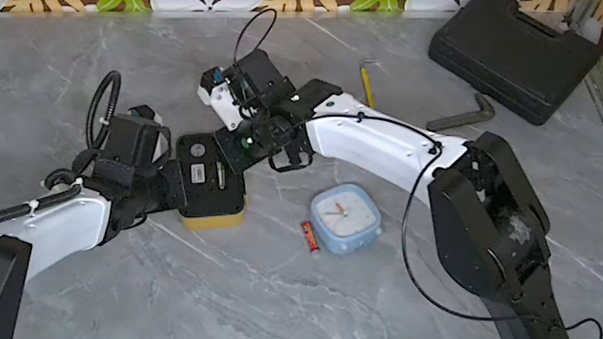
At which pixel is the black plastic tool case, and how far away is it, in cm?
(533, 65), 110.4 cm
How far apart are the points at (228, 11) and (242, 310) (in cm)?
59.6
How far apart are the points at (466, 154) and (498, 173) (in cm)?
3.2
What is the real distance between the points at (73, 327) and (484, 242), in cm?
57.0
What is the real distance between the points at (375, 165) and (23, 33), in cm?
79.7
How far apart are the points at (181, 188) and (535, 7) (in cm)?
83.4
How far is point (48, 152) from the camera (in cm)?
103.5
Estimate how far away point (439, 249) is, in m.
0.598
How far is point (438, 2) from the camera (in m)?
1.250
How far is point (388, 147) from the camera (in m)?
0.633
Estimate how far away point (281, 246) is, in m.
0.941
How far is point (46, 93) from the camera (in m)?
1.109
